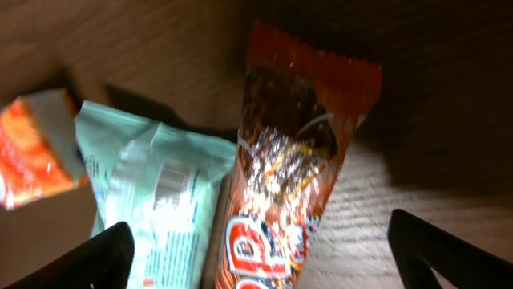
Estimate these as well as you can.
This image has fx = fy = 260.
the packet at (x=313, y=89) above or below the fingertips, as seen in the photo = above
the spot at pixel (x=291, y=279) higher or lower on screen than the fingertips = lower
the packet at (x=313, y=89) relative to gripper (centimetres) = 2.1 right / 5.0 up / 2.0 forward
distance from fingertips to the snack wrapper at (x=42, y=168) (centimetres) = 12.5
